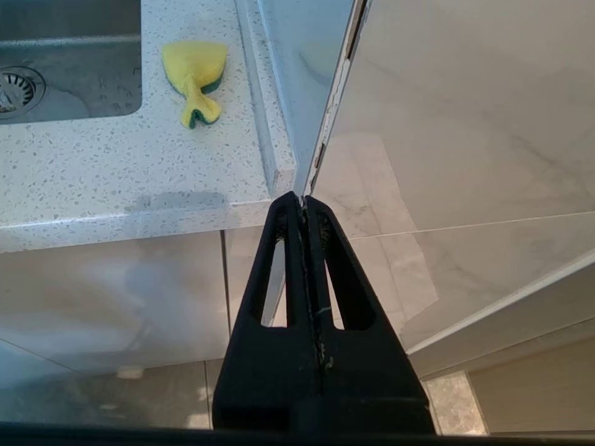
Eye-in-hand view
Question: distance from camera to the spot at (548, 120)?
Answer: Around 25.7 centimeters.

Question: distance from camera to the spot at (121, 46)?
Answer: Around 67.2 centimeters.

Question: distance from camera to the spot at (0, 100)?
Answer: Around 58.5 centimeters.

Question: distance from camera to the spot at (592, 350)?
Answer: Around 68.7 centimeters.

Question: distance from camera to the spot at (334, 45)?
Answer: Around 19.3 centimeters.

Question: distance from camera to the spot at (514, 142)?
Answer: Around 27.1 centimeters.

